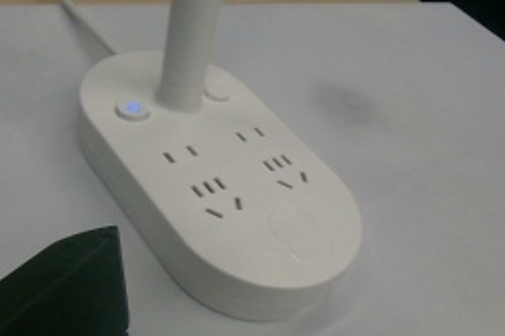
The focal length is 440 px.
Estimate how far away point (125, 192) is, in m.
0.207
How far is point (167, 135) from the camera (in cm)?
21.9
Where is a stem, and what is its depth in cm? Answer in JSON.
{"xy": [188, 29], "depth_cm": 20.2}
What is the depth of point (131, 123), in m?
0.217
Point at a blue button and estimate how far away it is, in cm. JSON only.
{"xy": [133, 108], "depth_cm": 22.0}
